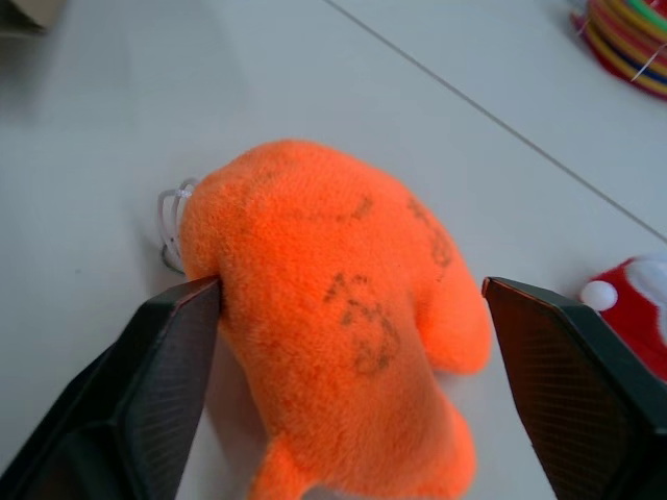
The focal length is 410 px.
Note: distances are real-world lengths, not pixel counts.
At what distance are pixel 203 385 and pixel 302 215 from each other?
0.05 meters

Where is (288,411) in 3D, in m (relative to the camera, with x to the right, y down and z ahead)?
(-0.009, 0.035, 0.088)

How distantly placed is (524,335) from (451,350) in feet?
0.17

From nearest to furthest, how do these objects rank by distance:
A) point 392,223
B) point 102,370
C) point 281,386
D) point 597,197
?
1. point 102,370
2. point 281,386
3. point 392,223
4. point 597,197

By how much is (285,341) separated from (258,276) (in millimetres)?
15

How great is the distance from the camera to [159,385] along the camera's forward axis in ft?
0.21

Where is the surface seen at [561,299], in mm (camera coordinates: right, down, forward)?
(44, 10, 78)

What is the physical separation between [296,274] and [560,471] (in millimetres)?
63

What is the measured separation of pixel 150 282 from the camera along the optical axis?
0.479 feet

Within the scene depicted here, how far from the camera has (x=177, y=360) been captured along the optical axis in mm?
71

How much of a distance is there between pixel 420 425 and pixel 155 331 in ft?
0.22

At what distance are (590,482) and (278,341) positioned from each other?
6.0cm

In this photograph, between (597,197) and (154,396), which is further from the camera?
(597,197)

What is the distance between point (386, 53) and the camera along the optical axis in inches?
11.45

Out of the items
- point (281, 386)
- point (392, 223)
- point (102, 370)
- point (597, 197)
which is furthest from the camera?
point (597, 197)

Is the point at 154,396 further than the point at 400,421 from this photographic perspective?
No

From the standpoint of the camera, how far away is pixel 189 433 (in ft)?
0.25

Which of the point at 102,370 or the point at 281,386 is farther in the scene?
the point at 281,386

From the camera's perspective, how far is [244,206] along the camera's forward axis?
0.320 ft

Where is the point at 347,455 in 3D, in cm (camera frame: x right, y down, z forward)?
(0.4, 4.4, 8.5)

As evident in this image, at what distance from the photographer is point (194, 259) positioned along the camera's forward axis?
0.10m

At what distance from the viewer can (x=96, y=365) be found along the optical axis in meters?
0.06

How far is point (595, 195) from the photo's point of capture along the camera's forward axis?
11.31 inches
